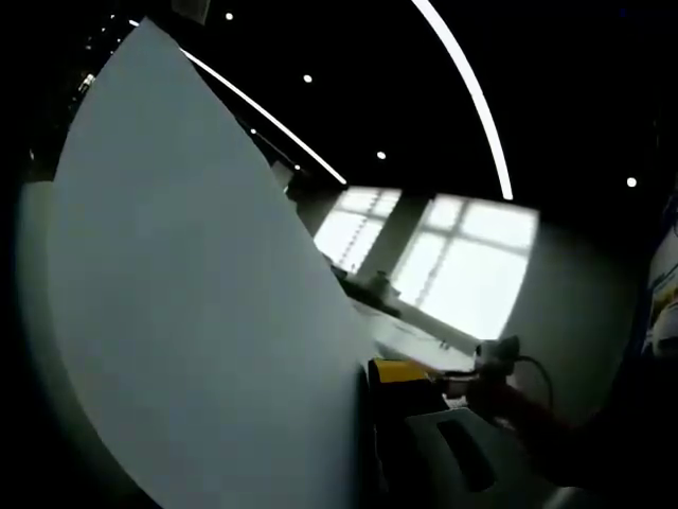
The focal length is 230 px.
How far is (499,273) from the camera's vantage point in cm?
216.6

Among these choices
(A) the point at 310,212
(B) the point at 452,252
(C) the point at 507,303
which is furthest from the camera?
(A) the point at 310,212

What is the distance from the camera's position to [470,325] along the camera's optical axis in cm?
211.9

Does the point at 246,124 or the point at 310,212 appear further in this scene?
the point at 310,212

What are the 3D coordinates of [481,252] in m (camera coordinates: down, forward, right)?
(-0.032, 2.429, 1.509)

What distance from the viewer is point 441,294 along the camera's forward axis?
2527 millimetres

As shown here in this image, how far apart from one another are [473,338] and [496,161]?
6.070 feet

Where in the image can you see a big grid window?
[466,265]

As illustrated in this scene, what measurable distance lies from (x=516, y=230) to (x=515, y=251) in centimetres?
29.8

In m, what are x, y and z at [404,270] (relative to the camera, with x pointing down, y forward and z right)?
(0.212, 3.038, 0.644)

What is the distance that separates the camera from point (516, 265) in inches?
80.97

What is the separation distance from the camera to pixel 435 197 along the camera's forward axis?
10.767 feet

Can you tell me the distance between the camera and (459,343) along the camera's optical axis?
2.105m

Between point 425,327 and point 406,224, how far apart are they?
164.0 centimetres

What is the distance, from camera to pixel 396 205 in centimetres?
376.0

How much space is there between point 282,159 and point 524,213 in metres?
5.522

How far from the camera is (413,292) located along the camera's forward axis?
2.788 m
